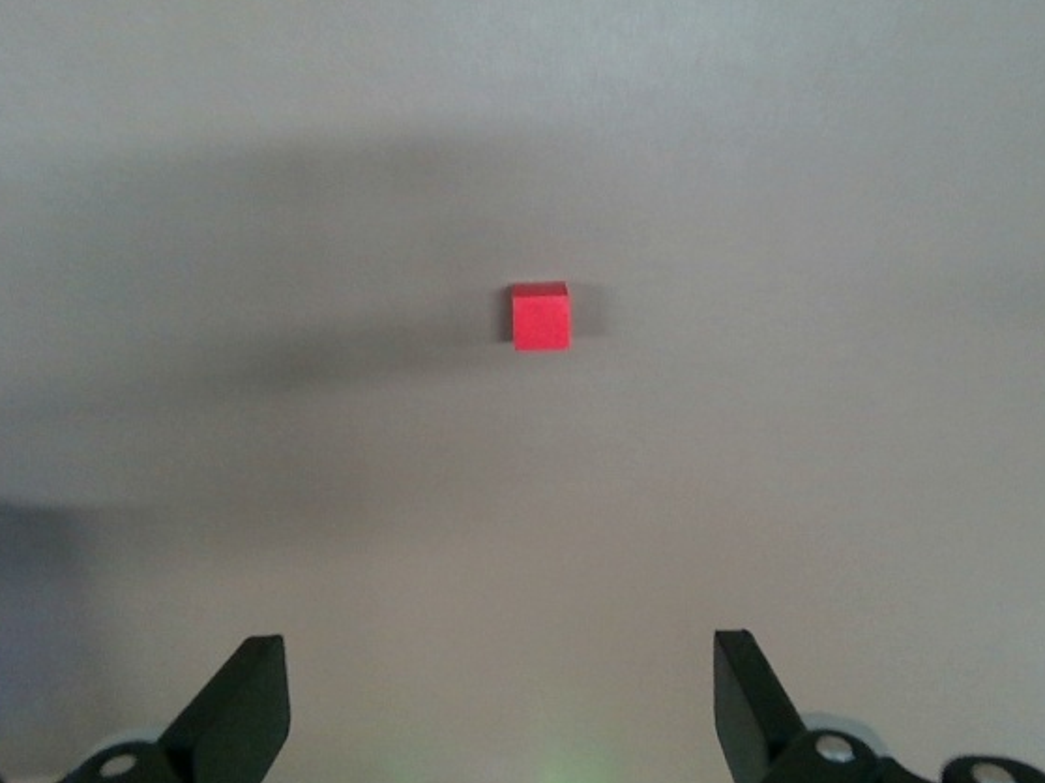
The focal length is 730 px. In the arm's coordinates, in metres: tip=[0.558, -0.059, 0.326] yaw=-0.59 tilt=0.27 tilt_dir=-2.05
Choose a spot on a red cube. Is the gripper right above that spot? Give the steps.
Red cube: pixel (538, 302)
Going straight down, the gripper lands at: (511, 282)
Gap right in the picture: about 0.017 m
Gap up in the picture: about -0.006 m
Picture right, in the arm's axes = (cos(yaw), sin(yaw)) = (cos(-0.59), sin(-0.59)) = (0.831, -0.556)
Picture up, in the arm's axes = (-sin(yaw), cos(yaw)) = (0.556, 0.831)
Move = gap right * picture right + gap up * picture up = 0.017 * (0.831, -0.556) + (-0.006) * (0.556, 0.831) = (0.011, -0.014) m
Target = tip + move = (0.558, -0.059) + (0.011, -0.014) = (0.569, -0.073) m
Distance to move = sqrt(0.011^2 + (-0.014)^2) = 0.018 m
Lined up (within 0.02 m)? 0.018 < 0.02, so yes
